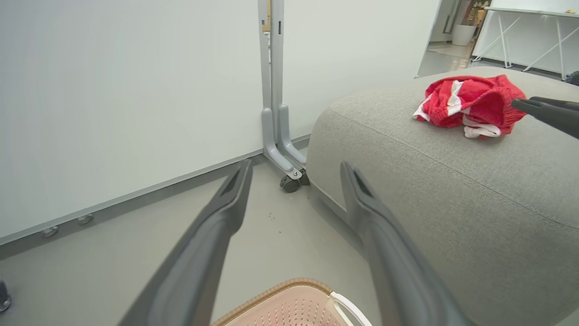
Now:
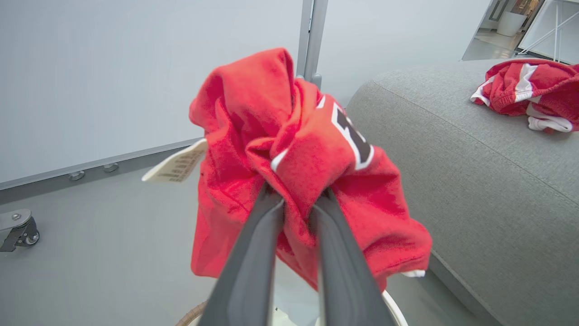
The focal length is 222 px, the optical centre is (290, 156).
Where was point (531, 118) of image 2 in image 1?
[466, 128]
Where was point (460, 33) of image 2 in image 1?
[411, 52]
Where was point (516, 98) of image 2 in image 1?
[449, 113]
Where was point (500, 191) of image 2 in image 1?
[447, 197]
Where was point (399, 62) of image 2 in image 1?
[359, 84]
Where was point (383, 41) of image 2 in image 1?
[341, 68]
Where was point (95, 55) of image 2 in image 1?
[63, 113]
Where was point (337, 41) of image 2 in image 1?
[297, 74]
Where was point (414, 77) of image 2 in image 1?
[364, 101]
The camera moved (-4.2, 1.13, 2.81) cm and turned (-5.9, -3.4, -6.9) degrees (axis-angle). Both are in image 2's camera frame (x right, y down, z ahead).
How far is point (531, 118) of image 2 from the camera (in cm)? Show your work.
Match in image 1: (466, 128)
Lens distortion: too large to triangulate
Depth ~ 33.2 cm
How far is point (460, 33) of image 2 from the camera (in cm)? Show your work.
Match in image 1: (411, 52)
Lens distortion: too large to triangulate
Depth ~ 100.2 cm
